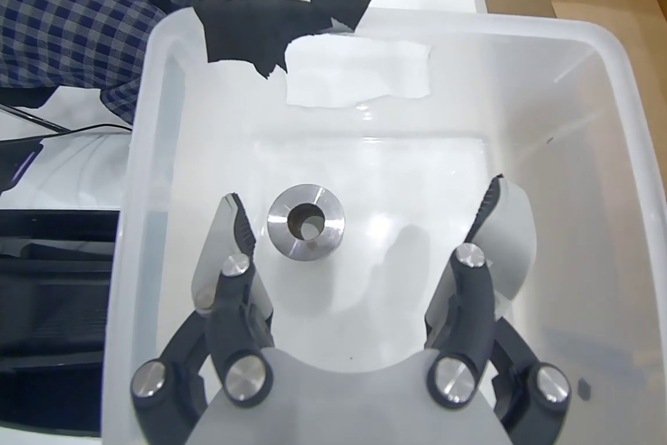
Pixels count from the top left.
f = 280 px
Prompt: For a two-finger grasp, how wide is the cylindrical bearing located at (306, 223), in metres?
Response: The physical width of the cylindrical bearing located at (306, 223) comes out to 0.046 metres.

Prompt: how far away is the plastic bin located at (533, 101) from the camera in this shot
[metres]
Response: Measured from the camera, the plastic bin located at (533, 101) is 0.155 metres away.

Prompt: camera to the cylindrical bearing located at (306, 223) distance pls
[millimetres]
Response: The camera is separated from the cylindrical bearing located at (306, 223) by 183 millimetres.

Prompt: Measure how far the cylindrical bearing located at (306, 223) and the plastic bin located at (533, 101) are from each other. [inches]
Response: The cylindrical bearing located at (306, 223) and the plastic bin located at (533, 101) sit about 6.2 inches from each other.

